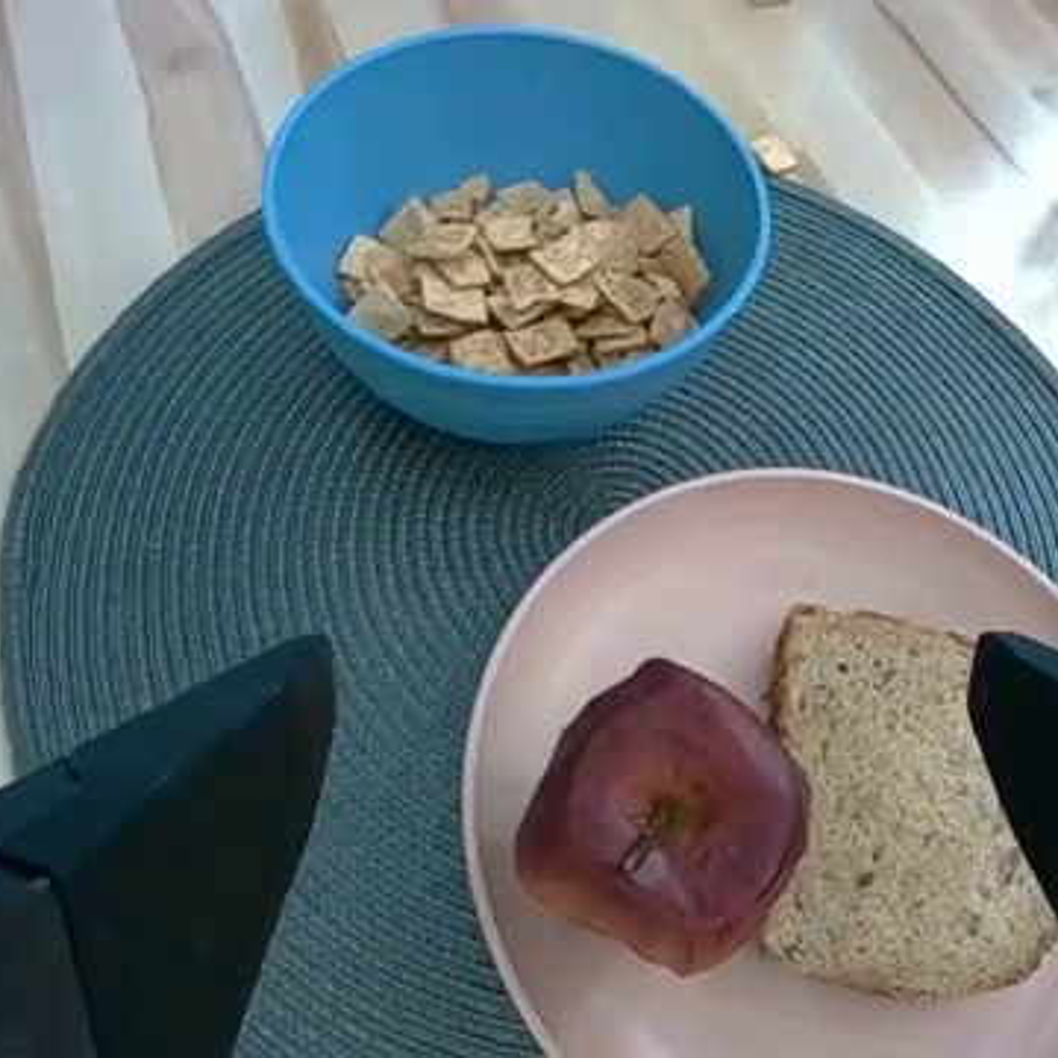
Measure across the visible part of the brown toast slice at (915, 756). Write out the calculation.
Real size ≈ 10.0 cm
Edge pixels: (907, 997), (920, 624)
Apparent size = √((920 - 907)² + (997 - 624)²) = 373 px
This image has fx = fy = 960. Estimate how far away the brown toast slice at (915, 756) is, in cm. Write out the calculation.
Distance = focal length · real size / apparent size = 960 · 10.0 / 373 = 25.7 cm
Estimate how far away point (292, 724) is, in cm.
9.3
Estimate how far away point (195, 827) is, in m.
0.076
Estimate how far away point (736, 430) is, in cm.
33.7
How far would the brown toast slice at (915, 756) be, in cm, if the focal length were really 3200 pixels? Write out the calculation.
Distance = focal length · real size / apparent size = 3200 · 10.0 / 373 = 85.8 cm
